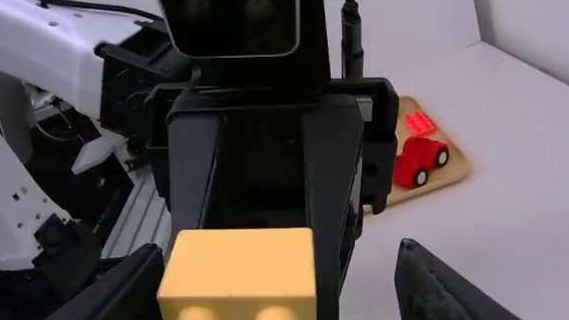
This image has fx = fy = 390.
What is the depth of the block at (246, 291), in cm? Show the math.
True size ~ 3.1 cm
Endpoints: (158, 291), (315, 291)
Size in pixels = 315 - 158 = 157 px
Distance = focal length * true size / size in pixels = 390 * 3.1 / 157 = 7.7 cm
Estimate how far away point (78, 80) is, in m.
0.233
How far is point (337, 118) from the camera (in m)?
0.133
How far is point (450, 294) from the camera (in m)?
0.066
